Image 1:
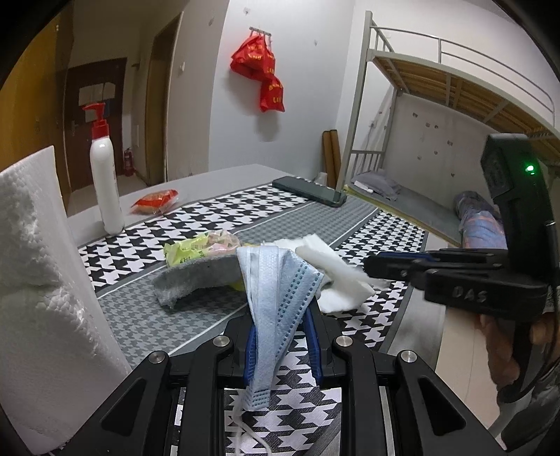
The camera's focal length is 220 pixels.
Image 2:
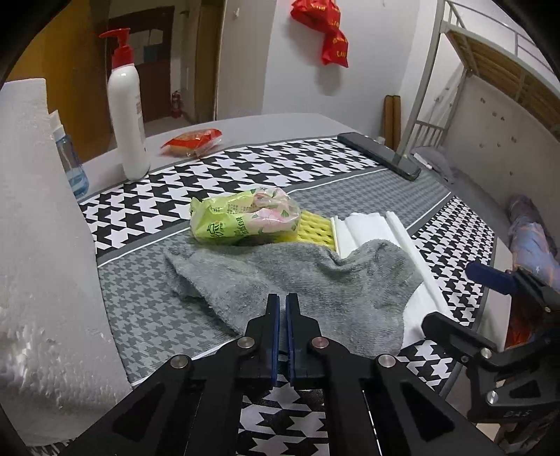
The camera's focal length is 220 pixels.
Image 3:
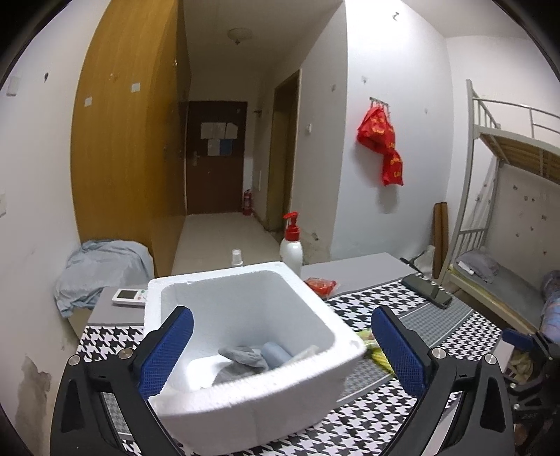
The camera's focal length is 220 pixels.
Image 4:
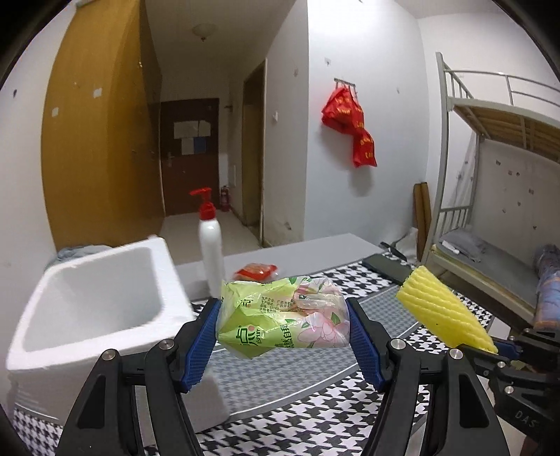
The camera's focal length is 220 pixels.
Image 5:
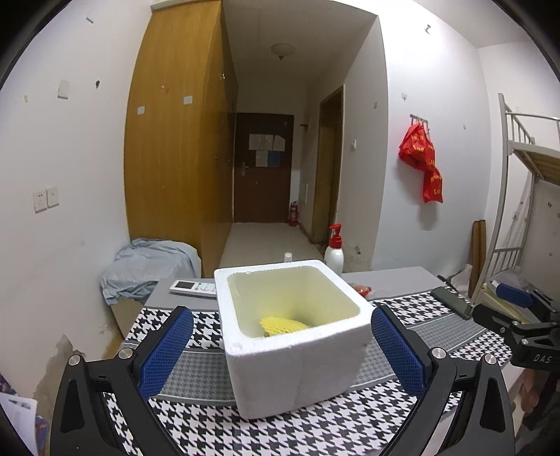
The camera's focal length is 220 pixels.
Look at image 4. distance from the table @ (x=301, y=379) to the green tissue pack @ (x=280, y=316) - 197 millimetres
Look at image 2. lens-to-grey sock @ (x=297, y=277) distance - 133 millimetres
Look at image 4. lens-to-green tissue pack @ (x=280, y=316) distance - 97 millimetres
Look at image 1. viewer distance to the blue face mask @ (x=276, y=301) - 97 millimetres
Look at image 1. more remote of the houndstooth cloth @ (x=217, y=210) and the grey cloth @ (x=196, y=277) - the houndstooth cloth
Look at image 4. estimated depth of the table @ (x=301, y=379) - 236 millimetres
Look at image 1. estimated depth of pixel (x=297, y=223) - 349 millimetres
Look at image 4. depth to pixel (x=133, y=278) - 211 millimetres
